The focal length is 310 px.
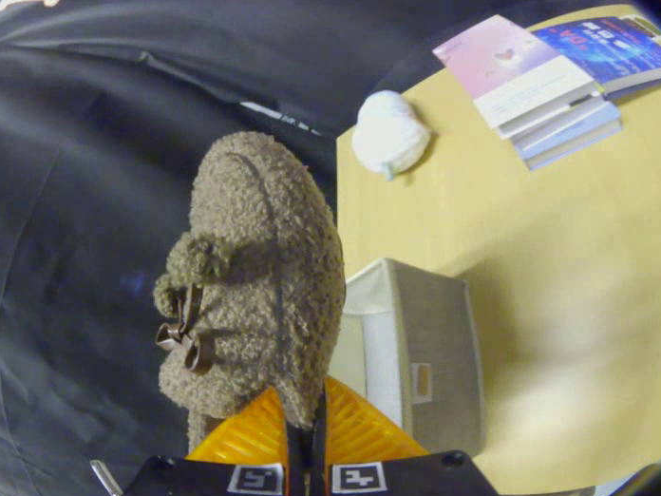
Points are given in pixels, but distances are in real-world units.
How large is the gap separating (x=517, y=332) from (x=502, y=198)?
0.654 ft

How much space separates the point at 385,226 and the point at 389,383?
29.8cm

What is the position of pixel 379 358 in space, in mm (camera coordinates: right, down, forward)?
(74, 185, 428)

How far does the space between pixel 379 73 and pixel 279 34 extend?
0.26 metres

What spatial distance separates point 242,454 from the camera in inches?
2.81

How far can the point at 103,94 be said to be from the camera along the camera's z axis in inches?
19.38

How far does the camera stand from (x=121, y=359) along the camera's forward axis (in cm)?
41.6

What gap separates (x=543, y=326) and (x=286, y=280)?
1.053ft

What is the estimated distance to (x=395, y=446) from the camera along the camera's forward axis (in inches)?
3.03

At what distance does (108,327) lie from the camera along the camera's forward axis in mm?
420

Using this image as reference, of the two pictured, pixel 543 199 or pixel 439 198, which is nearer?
pixel 543 199

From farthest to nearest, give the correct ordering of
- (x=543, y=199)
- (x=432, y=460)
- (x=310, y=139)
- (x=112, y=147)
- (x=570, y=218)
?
(x=310, y=139), (x=112, y=147), (x=543, y=199), (x=570, y=218), (x=432, y=460)

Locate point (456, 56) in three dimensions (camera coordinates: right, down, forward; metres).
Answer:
(0.200, -0.342, 0.366)

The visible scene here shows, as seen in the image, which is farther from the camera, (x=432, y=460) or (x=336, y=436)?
(x=336, y=436)

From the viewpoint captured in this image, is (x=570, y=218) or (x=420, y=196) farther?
(x=420, y=196)

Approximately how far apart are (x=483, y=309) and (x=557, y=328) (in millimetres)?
103

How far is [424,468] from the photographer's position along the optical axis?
0.188 ft

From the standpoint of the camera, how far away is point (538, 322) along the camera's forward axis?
0.29m

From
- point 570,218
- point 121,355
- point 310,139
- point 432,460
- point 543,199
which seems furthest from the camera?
point 310,139

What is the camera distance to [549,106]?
249 millimetres

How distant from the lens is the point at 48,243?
1.243 feet

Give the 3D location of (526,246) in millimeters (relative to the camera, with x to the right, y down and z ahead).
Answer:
(241, -5, 329)

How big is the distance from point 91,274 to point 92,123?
0.38m
